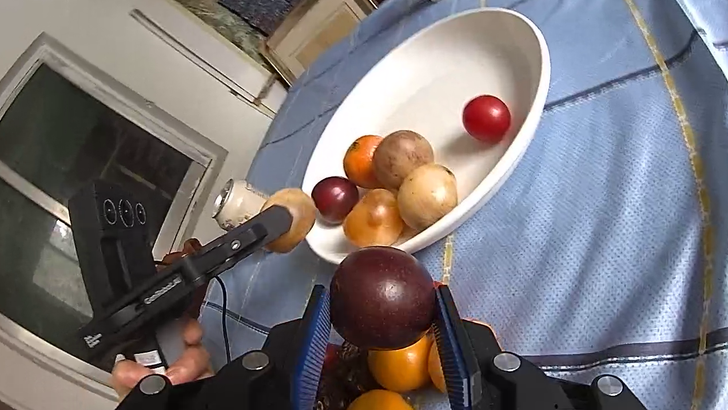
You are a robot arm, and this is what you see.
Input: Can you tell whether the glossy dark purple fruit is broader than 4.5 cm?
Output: no
